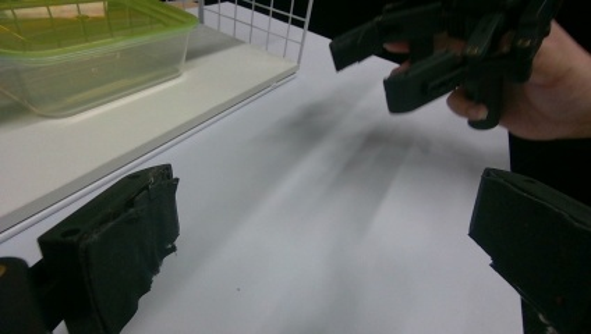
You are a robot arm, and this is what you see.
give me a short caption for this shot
Gripper view of lidded container and hand-held device
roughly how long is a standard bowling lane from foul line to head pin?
It's about 60 feet, or roughly 18.3 metres.
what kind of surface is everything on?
A plain white tabletop
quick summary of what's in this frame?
A clear plastic container with a yellow-green lid sits on a white platform by a wire grid, while a hand holds a black gripper-like device at the upper right and two dark gripper jaws show in the foreground.
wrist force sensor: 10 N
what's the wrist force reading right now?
The wrist force sensor reads 10 N.
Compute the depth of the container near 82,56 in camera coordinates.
0.187 meters.
